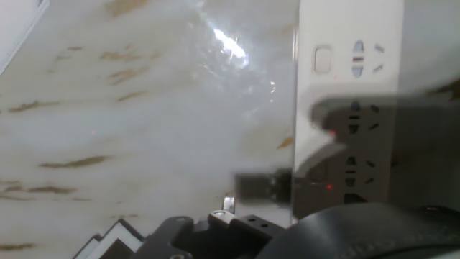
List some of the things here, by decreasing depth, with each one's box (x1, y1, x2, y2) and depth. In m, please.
white power strip: [0, 0, 50, 74], 0.287 m
white power strip: [294, 0, 404, 215], 0.242 m

